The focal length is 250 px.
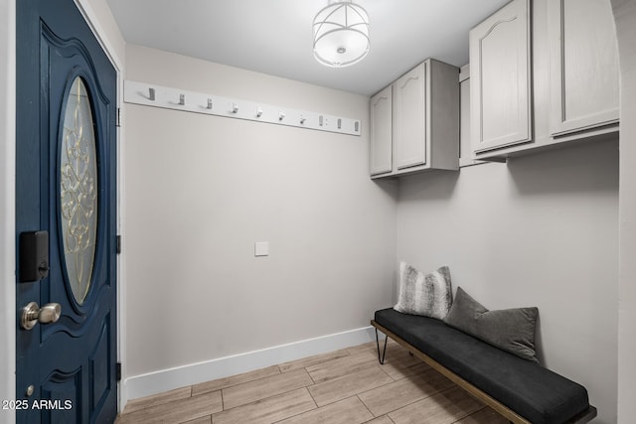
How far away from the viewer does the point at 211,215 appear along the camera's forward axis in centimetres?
205

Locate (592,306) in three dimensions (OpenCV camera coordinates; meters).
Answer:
(1.52, 0.52, 1.39)

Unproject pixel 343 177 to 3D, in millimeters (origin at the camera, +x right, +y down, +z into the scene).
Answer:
(258, -354, 2562)

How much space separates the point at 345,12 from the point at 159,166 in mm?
1614

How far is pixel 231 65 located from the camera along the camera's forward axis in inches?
83.0

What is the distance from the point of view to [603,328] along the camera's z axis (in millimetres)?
1354

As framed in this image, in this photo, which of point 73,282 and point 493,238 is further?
point 493,238

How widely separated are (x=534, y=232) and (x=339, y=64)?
164 centimetres

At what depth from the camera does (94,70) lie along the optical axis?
4.34ft

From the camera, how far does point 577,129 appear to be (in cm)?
117

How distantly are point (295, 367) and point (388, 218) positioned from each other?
5.61 feet

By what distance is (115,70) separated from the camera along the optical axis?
5.46 ft

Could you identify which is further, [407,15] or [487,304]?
[487,304]

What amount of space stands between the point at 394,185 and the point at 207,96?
2.00 metres

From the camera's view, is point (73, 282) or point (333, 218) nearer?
point (73, 282)

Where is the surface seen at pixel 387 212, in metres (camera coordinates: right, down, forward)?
(0.76, 0.01, 2.77)

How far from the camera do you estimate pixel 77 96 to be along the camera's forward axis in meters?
1.18

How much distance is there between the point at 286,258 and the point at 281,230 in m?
0.26

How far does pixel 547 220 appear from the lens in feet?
5.21

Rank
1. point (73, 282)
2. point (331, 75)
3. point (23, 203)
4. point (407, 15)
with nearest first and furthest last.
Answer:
point (23, 203) < point (73, 282) < point (407, 15) < point (331, 75)

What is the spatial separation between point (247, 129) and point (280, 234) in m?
0.96

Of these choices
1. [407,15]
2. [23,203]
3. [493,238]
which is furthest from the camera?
[493,238]

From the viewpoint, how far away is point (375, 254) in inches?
107
